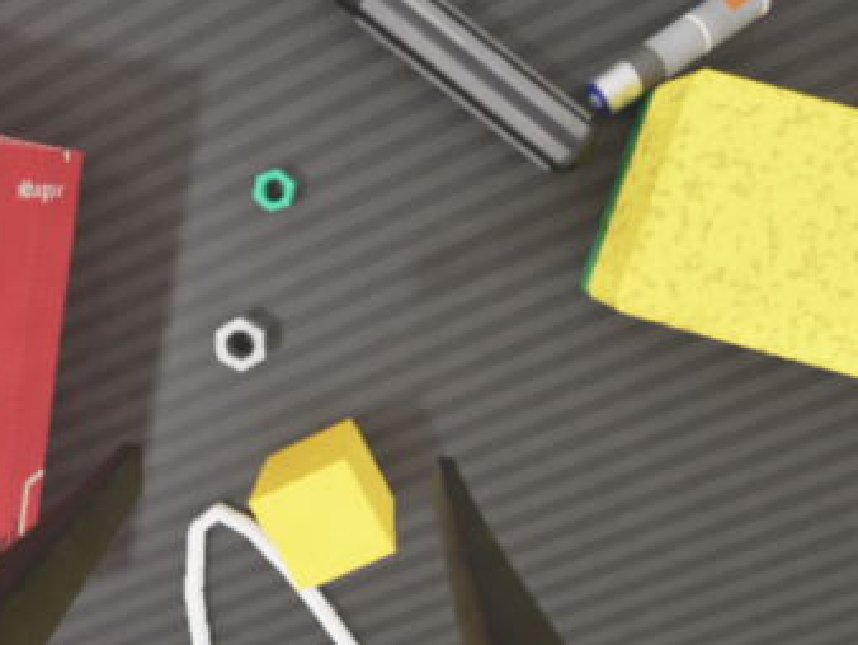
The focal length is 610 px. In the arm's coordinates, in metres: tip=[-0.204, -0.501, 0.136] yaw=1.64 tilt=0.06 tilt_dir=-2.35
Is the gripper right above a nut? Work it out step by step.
Nut: pixel (232, 351)
Going straight down, the gripper lands at: (326, 357)
Offset right in the picture: about -0.027 m
Offset up in the picture: about 0.002 m
Picture right, in the arm's axes = (cos(yaw), sin(yaw)) = (cos(1.64), sin(1.64)) = (-0.069, 0.998)
Picture up, in the arm's axes = (-sin(yaw), cos(yaw)) = (-0.998, -0.069)
Move = offset right * picture right + offset up * picture up = -0.027 * (-0.069, 0.998) + 0.002 * (-0.998, -0.069) = (0.000, -0.027) m
Goal = tip + move = (-0.204, -0.501) + (0.000, -0.027) = (-0.204, -0.528) m
Distance to move = sqrt(0.000^2 + (-0.027)^2) = 0.027 m
Lined up (within 0.02 m)? 0.027 >= 0.02, so no
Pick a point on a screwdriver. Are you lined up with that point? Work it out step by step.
Screwdriver: pixel (432, 36)
Going straight down, the gripper lands at: (326, 357)
Offset right in the picture: about 0.024 m
Offset up in the picture: about 0.085 m
Picture right, in the arm's axes = (cos(yaw), sin(yaw)) = (cos(1.64), sin(1.64)) = (-0.069, 0.998)
Picture up, in the arm's axes = (-sin(yaw), cos(yaw)) = (-0.998, -0.069)
Move = offset right * picture right + offset up * picture up = 0.024 * (-0.069, 0.998) + 0.085 * (-0.998, -0.069) = (-0.086, 0.018) m
Goal = tip + move = (-0.204, -0.501) + (-0.086, 0.018) = (-0.290, -0.483) m
Distance to move = sqrt((-0.086)^2 + 0.018^2) = 0.088 m
Lined up (within 0.02 m)? 0.088 >= 0.02, so no
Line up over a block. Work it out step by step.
Block: pixel (326, 506)
Going straight down, the gripper lands at: (326, 357)
Offset right in the picture: about 0.003 m
Offset up in the picture: about -0.030 m
Picture right, in the arm's axes = (cos(yaw), sin(yaw)) = (cos(1.64), sin(1.64)) = (-0.069, 0.998)
Picture up, in the arm's axes = (-sin(yaw), cos(yaw)) = (-0.998, -0.069)
Move = offset right * picture right + offset up * picture up = 0.003 * (-0.069, 0.998) + (-0.030) * (-0.998, -0.069) = (0.030, 0.005) m
Goal = tip + move = (-0.204, -0.501) + (0.030, 0.005) = (-0.174, -0.496) m
Distance to move = sqrt(0.030^2 + 0.005^2) = 0.030 m
Lined up before the move (within 0.02 m)? 0.030 >= 0.02, so no
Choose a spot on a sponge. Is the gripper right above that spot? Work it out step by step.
Sponge: pixel (823, 232)
Going straight down, the gripper lands at: (326, 357)
Offset right in the picture: about 0.111 m
Offset up in the picture: about 0.042 m
Picture right, in the arm's axes = (cos(yaw), sin(yaw)) = (cos(1.64), sin(1.64)) = (-0.069, 0.998)
Picture up, in the arm's axes = (-sin(yaw), cos(yaw)) = (-0.998, -0.069)
Move = offset right * picture right + offset up * picture up = 0.111 * (-0.069, 0.998) + 0.042 * (-0.998, -0.069) = (-0.050, 0.108) m
Goal = tip + move = (-0.204, -0.501) + (-0.050, 0.108) = (-0.254, -0.393) m
Distance to move = sqrt((-0.050)^2 + 0.108^2) = 0.119 m
Lined up (within 0.02 m)? 0.119 >= 0.02, so no
